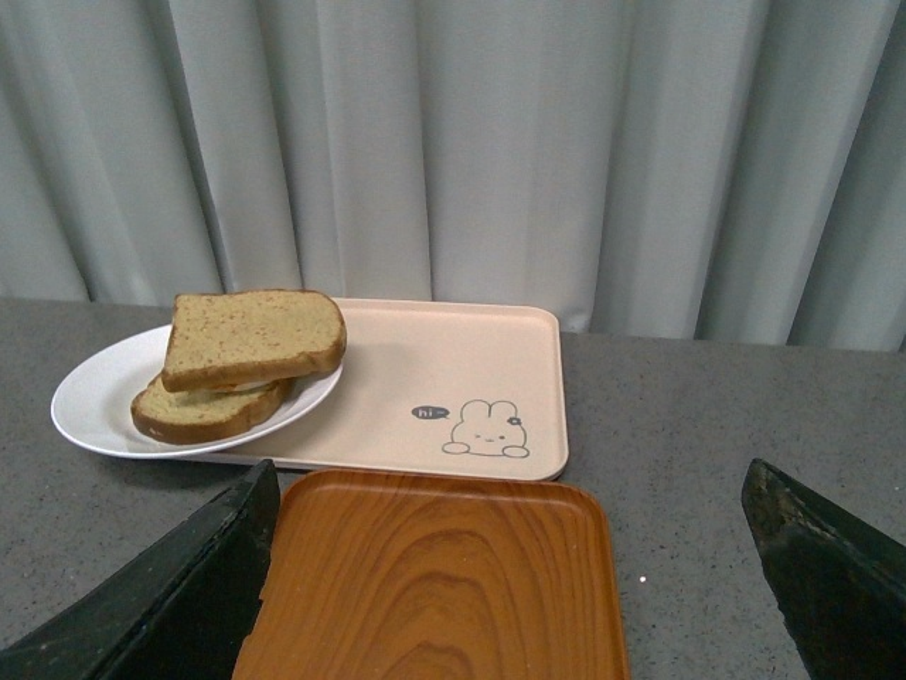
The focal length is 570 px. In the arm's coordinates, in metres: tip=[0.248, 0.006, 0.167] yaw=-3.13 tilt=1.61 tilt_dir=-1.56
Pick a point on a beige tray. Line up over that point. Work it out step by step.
Beige tray: pixel (450, 388)
Going straight down, the gripper lands: below the picture
Offset right in the picture ≈ -0.019 m
Offset up in the picture ≈ 0.368 m
Picture right, in the arm's axes = (cos(yaw), sin(yaw)) = (cos(-3.13), sin(-3.13)) = (-1.000, -0.012)
Picture up, in the arm's axes = (-sin(yaw), cos(yaw)) = (0.012, -1.000)
Move = offset right × picture right + offset up × picture up = -0.019 × (-1.000, -0.012) + 0.368 × (0.012, -1.000) = (0.023, -0.368) m
New position = tip + move = (0.248, 0.006) + (0.023, -0.368) = (0.271, -0.362) m
Length of the move = √(0.023² + (-0.368)²) = 0.369 m
Lined up already (within 0.02 m)? 0.369 ≥ 0.02, so no
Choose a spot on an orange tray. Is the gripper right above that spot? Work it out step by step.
Orange tray: pixel (404, 574)
Going straight down, the gripper lands: below the picture
Offset right in the picture ≈ -0.047 m
Offset up in the picture ≈ 0.168 m
Picture right, in the arm's axes = (cos(yaw), sin(yaw)) = (cos(-3.13), sin(-3.13)) = (-1.000, -0.012)
Picture up, in the arm's axes = (-sin(yaw), cos(yaw)) = (0.012, -1.000)
Move = offset right × picture right + offset up × picture up = -0.047 × (-1.000, -0.012) + 0.168 × (0.012, -1.000) = (0.049, -0.167) m
New position = tip + move = (0.248, 0.006) + (0.049, -0.167) = (0.297, -0.161) m
Length of the move = √(0.049² + (-0.167)²) = 0.174 m
Lined up (within 0.02 m)? 0.174 ≥ 0.02, so no
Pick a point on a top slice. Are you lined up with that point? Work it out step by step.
Top slice: pixel (252, 336)
Going straight down, the gripper lands: below the picture
Offset right in the picture ≈ -0.177 m
Offset up in the picture ≈ 0.330 m
Picture right, in the arm's axes = (cos(yaw), sin(yaw)) = (cos(-3.13), sin(-3.13)) = (-1.000, -0.012)
Picture up, in the arm's axes = (-sin(yaw), cos(yaw)) = (0.012, -1.000)
Move = offset right × picture right + offset up × picture up = -0.177 × (-1.000, -0.012) + 0.330 × (0.012, -1.000) = (0.181, -0.328) m
New position = tip + move = (0.248, 0.006) + (0.181, -0.328) = (0.429, -0.322) m
Length of the move = √(0.181² + (-0.328)²) = 0.375 m
Lined up (within 0.02 m)? 0.375 ≥ 0.02, so no
